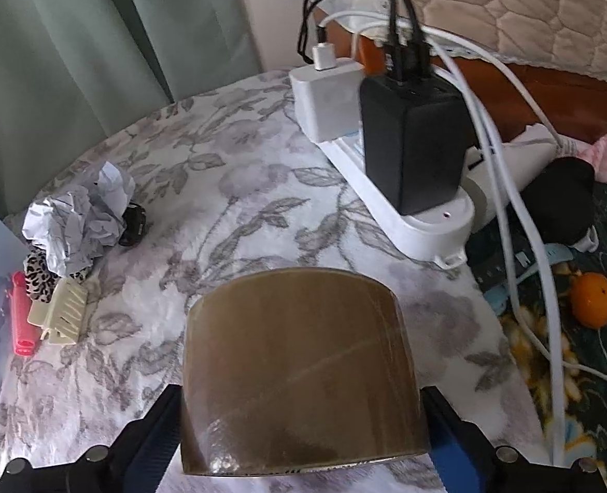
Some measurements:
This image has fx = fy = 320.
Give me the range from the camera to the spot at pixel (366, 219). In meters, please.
0.203 meters.
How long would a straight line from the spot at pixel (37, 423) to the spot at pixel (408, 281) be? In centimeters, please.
30.1 centimeters.
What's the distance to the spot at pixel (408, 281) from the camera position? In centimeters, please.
16.9 centimeters.
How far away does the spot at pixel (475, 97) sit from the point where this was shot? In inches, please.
4.3 inches.
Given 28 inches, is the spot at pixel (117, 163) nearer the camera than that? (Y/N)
Y.
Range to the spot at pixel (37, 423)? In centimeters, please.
16.1 centimeters.
